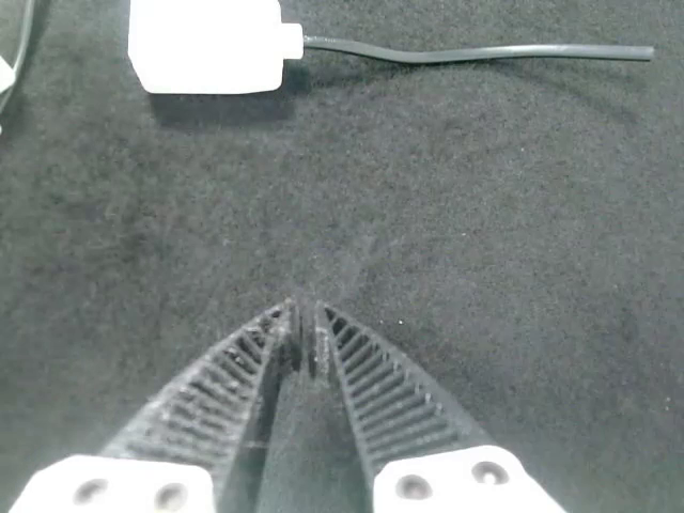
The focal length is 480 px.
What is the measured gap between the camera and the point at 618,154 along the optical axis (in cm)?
18.4

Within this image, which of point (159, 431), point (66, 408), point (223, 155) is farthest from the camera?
point (223, 155)

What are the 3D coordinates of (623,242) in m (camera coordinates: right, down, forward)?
(0.102, -0.003, 0.173)

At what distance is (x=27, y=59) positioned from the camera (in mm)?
170

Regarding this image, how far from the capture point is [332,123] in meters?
0.176

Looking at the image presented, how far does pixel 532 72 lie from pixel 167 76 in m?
0.136

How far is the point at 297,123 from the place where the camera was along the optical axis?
0.173 meters

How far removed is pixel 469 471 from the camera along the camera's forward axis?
0.076 meters

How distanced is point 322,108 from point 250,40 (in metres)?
0.036

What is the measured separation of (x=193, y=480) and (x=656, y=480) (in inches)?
5.91

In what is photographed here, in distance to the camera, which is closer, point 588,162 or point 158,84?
point 158,84

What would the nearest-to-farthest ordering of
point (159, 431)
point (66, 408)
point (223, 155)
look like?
point (159, 431)
point (66, 408)
point (223, 155)

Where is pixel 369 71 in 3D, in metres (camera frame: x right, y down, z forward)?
(0.012, -0.067, 0.183)

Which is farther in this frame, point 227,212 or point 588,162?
point 588,162

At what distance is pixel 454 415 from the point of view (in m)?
0.088

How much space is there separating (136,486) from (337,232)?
105mm

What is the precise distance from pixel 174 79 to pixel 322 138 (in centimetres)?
5.2

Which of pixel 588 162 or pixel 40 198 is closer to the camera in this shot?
pixel 40 198

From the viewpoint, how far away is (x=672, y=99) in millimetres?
193

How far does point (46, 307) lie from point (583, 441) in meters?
0.170

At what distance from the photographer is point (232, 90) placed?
165 mm

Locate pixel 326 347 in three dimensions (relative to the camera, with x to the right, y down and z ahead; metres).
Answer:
(-0.002, 0.023, 0.111)

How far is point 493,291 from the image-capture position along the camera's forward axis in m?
0.164
